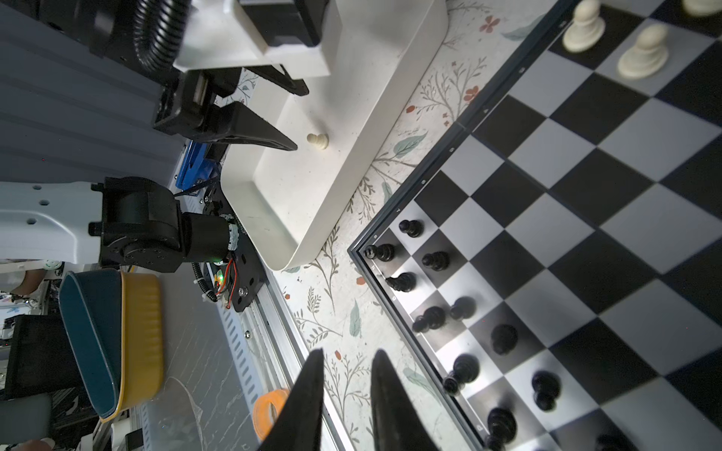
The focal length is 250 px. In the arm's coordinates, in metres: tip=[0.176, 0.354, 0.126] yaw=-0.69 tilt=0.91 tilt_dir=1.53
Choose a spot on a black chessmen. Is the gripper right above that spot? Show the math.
Black chessmen: pixel (545, 381)
Spot straight below the gripper: (419, 332)
Gap right in the image ~ 0.057 m
Gap up in the image ~ -0.019 m
Image right, in the arm's axes = (cos(yaw), sin(yaw)) = (cos(-0.69), sin(-0.69)) = (0.771, -0.637)
Image up, in the arm's axes = (-sin(yaw), cos(yaw)) = (0.637, 0.771)
Move = gap right * image right + gap up * image up = 0.057 * (0.771, -0.637) + (-0.019) * (0.637, 0.771) = (0.032, -0.051) m
Target = tip + move = (0.176, 0.354) + (0.032, -0.051) = (0.208, 0.303) m
Length of the move = sqrt(0.032**2 + (-0.051)**2) = 0.060 m
Lined up (within 0.02 m)? 0.060 >= 0.02, so no
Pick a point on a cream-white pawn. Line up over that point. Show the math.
Cream-white pawn: pixel (583, 35)
Spot straight below the gripper: (419, 332)
Gap right in the image ~ 0.095 m
Gap up in the image ~ 0.144 m
Image right, in the arm's axes = (cos(yaw), sin(yaw)) = (cos(-0.69), sin(-0.69)) = (0.771, -0.637)
Image up, in the arm's axes = (-sin(yaw), cos(yaw)) = (0.637, 0.771)
Move = gap right * image right + gap up * image up = 0.095 * (0.771, -0.637) + 0.144 * (0.637, 0.771) = (0.165, 0.051) m
Target = tip + move = (0.176, 0.354) + (0.165, 0.051) = (0.341, 0.405) m
Length of the move = sqrt(0.165**2 + 0.051**2) = 0.173 m
Lined up to begin with (within 0.02 m)? 0.173 >= 0.02, so no
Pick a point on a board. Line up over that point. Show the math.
Board: pixel (562, 193)
Spot straight below the gripper: (419, 332)
Gap right in the image ~ 0.076 m
Gap up in the image ~ 0.069 m
Image right, in the arm's axes = (cos(yaw), sin(yaw)) = (cos(-0.69), sin(-0.69)) = (0.771, -0.637)
Image up, in the arm's axes = (-sin(yaw), cos(yaw)) = (0.637, 0.771)
Move = gap right * image right + gap up * image up = 0.076 * (0.771, -0.637) + 0.069 * (0.637, 0.771) = (0.103, 0.005) m
Target = tip + move = (0.176, 0.354) + (0.103, 0.005) = (0.279, 0.359) m
Length of the move = sqrt(0.103**2 + 0.005**2) = 0.103 m
Lined up to begin with (within 0.02 m)? 0.103 >= 0.02, so no
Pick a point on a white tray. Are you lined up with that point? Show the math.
White tray: pixel (289, 191)
Spot straight below the gripper: (419, 332)
Gap right in the image ~ -0.171 m
Gap up in the image ~ 0.124 m
Image right, in the arm's axes = (cos(yaw), sin(yaw)) = (cos(-0.69), sin(-0.69)) = (0.771, -0.637)
Image up, in the arm's axes = (-sin(yaw), cos(yaw)) = (0.637, 0.771)
Move = gap right * image right + gap up * image up = -0.171 * (0.771, -0.637) + 0.124 * (0.637, 0.771) = (-0.053, 0.205) m
Target = tip + move = (0.176, 0.354) + (-0.053, 0.205) = (0.123, 0.559) m
Length of the move = sqrt((-0.053)**2 + 0.205**2) = 0.212 m
Lined up (within 0.02 m)? 0.212 >= 0.02, so no
